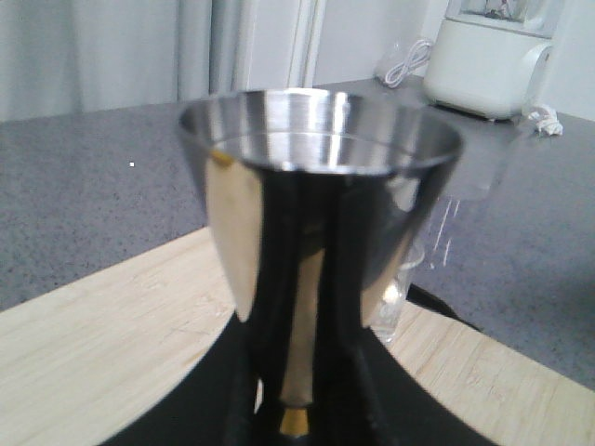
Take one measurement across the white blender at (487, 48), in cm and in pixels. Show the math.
Physical span ≈ 20.6 cm
Endpoints: (438, 35), (545, 65)
Apparent span = √((545 − 438)² + (65 − 35)²) = 111 px
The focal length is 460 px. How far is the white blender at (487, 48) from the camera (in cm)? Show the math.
Distance from the camera = focal length × physical span ÷ apparent span = 460 × 20.6 ÷ 111 = 85.4 cm
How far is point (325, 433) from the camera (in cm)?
6.7
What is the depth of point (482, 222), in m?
0.469
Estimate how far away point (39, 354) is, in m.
0.214
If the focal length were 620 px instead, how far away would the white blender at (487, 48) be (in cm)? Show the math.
Distance from the camera = focal length × physical span ÷ apparent span = 620 × 20.6 ÷ 111 = 115.1 cm
